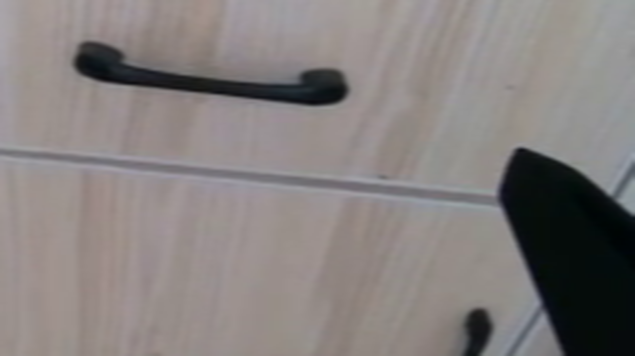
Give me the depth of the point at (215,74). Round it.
0.37m.
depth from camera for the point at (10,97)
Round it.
0.37m.
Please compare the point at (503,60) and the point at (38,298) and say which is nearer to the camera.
The point at (503,60).
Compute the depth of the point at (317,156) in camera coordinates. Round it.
0.42m.
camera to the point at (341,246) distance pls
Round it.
0.47m.
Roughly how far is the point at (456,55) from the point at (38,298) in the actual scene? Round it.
0.30m.
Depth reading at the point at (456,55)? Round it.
0.38m.
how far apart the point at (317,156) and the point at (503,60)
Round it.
0.10m.
